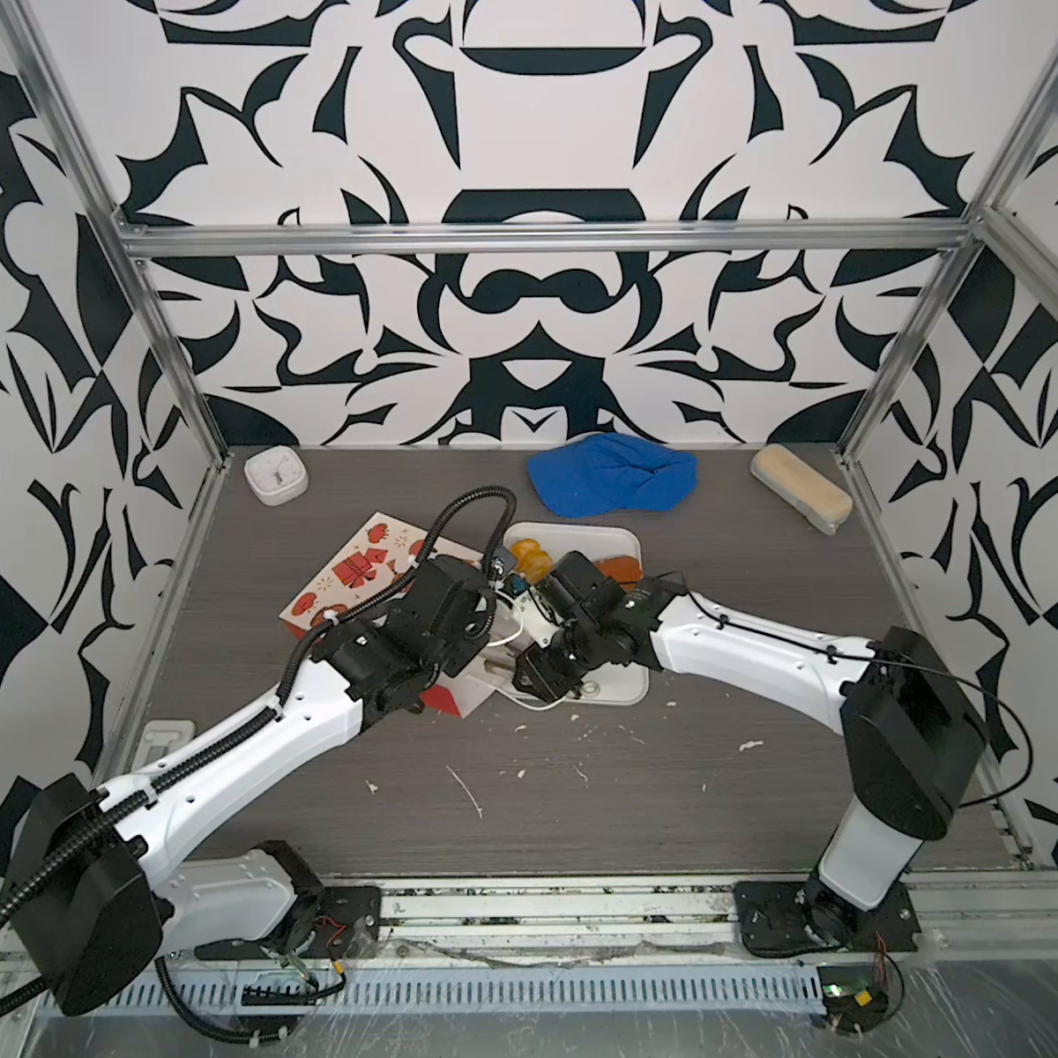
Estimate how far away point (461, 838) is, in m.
0.811
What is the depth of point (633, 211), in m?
0.945
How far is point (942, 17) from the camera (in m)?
0.766
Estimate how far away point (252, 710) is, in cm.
49.5
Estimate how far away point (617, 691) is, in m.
0.922
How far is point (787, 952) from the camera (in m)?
0.727
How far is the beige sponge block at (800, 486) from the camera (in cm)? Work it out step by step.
Physical span ≈ 18.9 cm
Edge pixels: (753, 452), (847, 520)
Span in the image = √((847 − 753)² + (520 − 452)²) = 116 px
Focal length ≈ 670 px
Depth = focal length × physical span ÷ span in the image = 670 × 18.9 ÷ 116 = 109.2 cm
